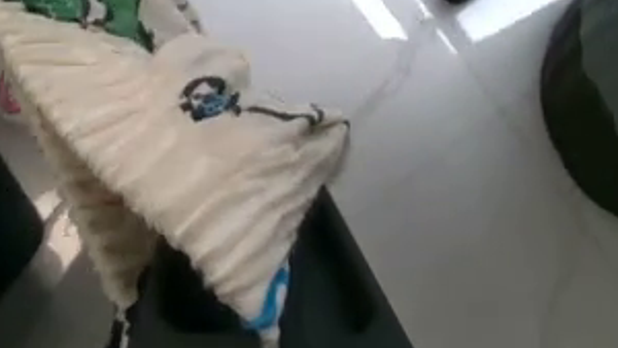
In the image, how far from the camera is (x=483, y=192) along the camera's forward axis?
2.580 feet

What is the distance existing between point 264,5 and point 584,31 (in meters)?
0.320

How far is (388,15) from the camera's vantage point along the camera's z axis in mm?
780

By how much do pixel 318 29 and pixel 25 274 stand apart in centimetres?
44.0

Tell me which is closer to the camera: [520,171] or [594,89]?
[594,89]

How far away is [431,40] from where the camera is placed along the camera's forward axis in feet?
2.582

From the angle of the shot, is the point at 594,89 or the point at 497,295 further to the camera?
the point at 497,295

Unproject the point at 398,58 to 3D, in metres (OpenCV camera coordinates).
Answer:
(0.098, -0.131, 0.779)

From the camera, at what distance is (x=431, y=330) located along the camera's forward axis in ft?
2.526

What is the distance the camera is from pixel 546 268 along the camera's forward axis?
79.3cm

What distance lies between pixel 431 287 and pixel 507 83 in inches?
9.61

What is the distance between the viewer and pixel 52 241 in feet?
1.560

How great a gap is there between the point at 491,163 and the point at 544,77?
4.32 inches

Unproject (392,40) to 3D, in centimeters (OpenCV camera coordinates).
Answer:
(9.2, -15.2, 77.9)

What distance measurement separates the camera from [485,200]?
786 millimetres

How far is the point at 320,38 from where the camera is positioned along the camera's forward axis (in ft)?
2.513

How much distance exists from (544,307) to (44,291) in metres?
0.550

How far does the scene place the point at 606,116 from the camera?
25.99 inches

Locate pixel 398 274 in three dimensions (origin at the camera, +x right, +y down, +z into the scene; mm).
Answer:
(95, 110, 768)

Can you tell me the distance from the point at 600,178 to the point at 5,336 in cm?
59.5
